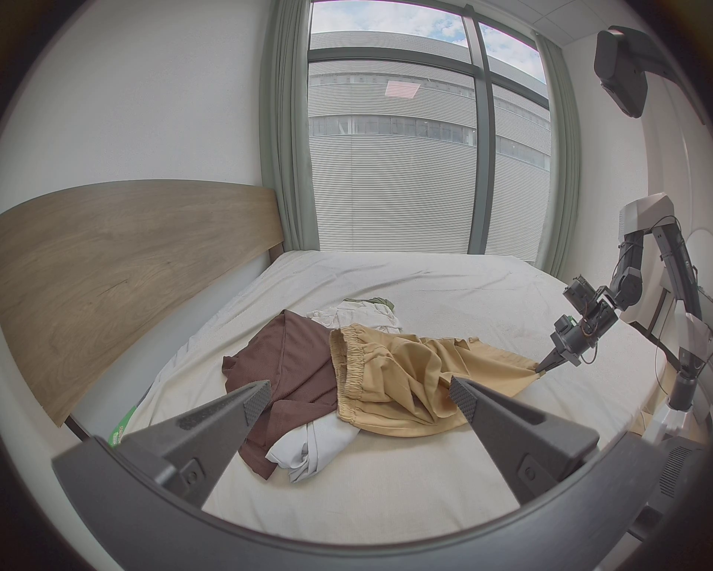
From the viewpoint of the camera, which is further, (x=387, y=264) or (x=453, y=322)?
(x=387, y=264)

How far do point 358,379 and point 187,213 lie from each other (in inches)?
28.39

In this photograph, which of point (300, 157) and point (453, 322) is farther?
point (300, 157)

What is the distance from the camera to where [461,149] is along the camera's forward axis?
1.241 meters

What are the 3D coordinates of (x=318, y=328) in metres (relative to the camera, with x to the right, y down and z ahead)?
(-0.097, 0.110, 0.490)

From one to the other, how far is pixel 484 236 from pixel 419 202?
63.4cm

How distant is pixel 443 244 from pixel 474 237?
0.957 ft

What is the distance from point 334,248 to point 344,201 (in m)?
0.373

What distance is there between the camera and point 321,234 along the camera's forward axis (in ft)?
4.845

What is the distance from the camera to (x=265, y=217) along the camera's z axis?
3.574 feet

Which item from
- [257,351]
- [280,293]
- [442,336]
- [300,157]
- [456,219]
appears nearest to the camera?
[257,351]

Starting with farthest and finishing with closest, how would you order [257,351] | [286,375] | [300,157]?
[300,157] → [257,351] → [286,375]

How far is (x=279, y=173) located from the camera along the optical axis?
1.157 metres

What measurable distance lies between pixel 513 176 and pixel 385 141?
3.687ft

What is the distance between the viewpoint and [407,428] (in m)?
0.270

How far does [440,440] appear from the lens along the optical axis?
0.857 ft

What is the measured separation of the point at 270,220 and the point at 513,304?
1.407 meters

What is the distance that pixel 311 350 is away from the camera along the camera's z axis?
408mm

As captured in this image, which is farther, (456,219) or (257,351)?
(456,219)

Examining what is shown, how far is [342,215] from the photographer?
1.436 metres

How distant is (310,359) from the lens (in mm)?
381

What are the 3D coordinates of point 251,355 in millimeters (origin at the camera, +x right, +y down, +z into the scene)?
(-225, 149, 371)

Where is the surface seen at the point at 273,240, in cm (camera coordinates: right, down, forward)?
(-54.2, -29.9, 119.9)
